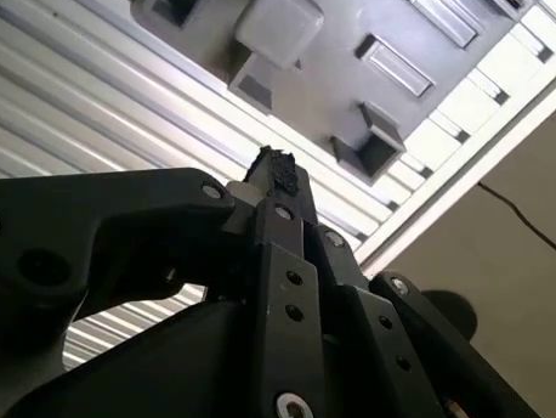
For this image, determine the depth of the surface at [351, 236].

0.428m.

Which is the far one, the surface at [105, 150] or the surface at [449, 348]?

The surface at [105, 150].

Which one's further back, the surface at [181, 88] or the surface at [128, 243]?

The surface at [181, 88].

